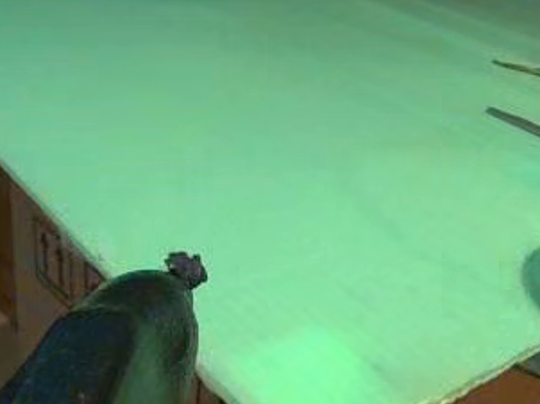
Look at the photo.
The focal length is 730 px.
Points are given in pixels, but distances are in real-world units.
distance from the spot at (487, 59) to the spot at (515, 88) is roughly 0.05 m
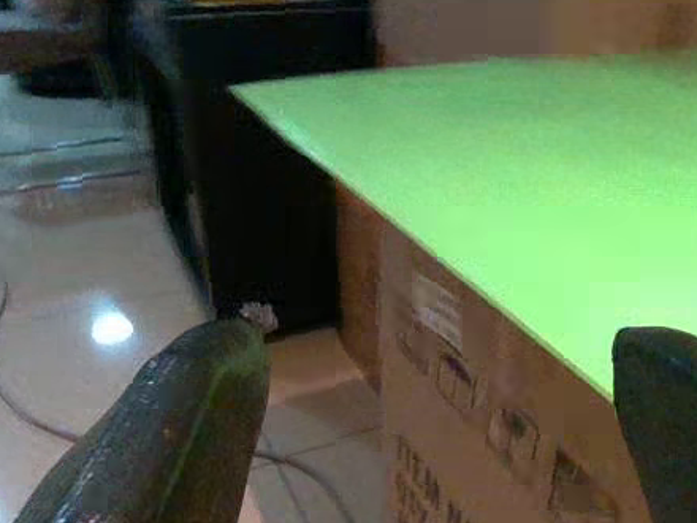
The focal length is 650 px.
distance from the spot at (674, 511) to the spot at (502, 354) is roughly 0.31 m
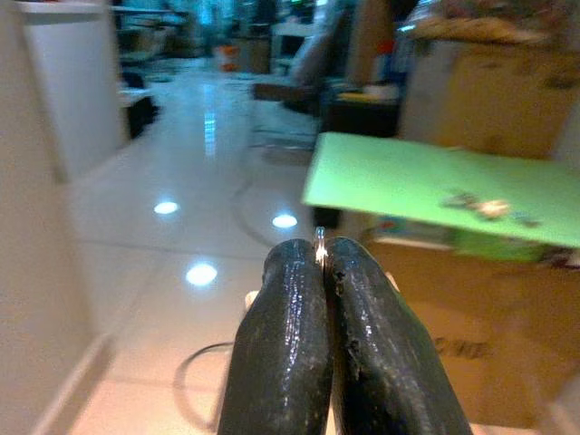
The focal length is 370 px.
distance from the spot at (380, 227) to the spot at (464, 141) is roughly 0.48 m
